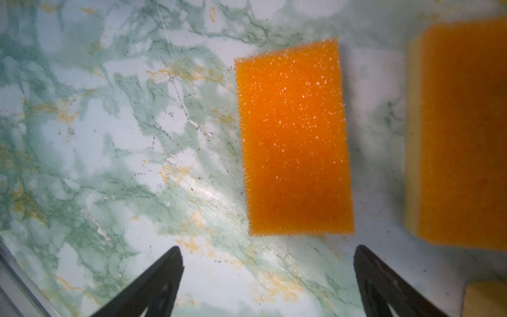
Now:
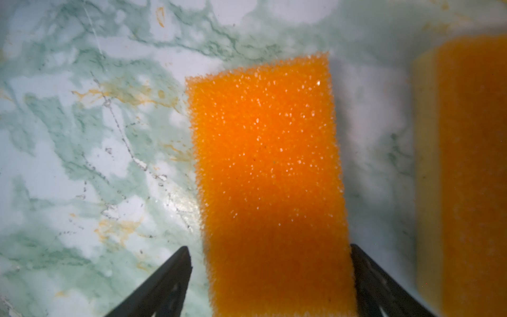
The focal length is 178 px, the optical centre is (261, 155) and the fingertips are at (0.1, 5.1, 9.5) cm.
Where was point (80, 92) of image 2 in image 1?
[152, 71]
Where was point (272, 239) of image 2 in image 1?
[293, 173]
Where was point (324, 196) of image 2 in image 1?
[332, 142]
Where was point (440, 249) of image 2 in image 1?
[418, 186]
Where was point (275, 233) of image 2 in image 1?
[295, 168]
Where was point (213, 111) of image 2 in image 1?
[253, 82]
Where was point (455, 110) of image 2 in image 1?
[434, 79]
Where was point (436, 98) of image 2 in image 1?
[420, 70]
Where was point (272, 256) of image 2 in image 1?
[290, 183]
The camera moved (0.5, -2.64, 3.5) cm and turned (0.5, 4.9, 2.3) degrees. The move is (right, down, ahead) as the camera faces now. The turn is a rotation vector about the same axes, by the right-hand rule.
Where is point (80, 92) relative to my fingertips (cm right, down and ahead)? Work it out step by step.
Same point in image 1: (152, 71)
Lens distortion: small
Without the rotation = (152, 71) rotated by (-0.5, -4.9, -2.3) degrees = (127, 73)
Shift in x = 127 − 80 = 47 px
Pixels from centre = 127 − 261 = -134 px
Depth = (focal length × move right − pixels from centre × move ahead) ÷ shift = (178 × 0.5 − (-134) × 3.5) ÷ 47 = (89 − (-469)) ÷ 47 = 558 ÷ 47 = 11.9 cm
Right of the camera ≈ -12.3 cm
Down from the camera ≈ -3.9 cm
Offset = (right, down, depth) − fingertips = (-12.3, -3.9, 11.9) − (0.1, 5.1, 9.5) = (-12.4, -9.0, 2.4) cm
Between the fingers? no
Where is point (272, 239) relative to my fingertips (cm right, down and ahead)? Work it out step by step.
Same point in image 1: (293, 173)
Lens distortion: small
Without the rotation = (293, 173) rotated by (-0.5, -4.9, -2.3) degrees = (278, 173)
Shift in y = 173 − 239 = -66 px
Pixels from centre = 173 − 155 = 18 px
Depth = (focal length × move down − pixels from centre × move ahead) ÷ shift = (178 × (-2.64) − 18 × 3.5) ÷ (-66) = (-469.92 − 63) ÷ (-66) = -532.92 ÷ (-66) = 8.1 cm
Right of the camera ≈ 0.5 cm
Down from the camera ≈ 3.6 cm
Offset = (right, down, depth) − fingertips = (0.5, 3.6, 8.1) − (0.1, 5.1, 9.5) = (0.4, -1.5, -1.4) cm
Between the fingers? no
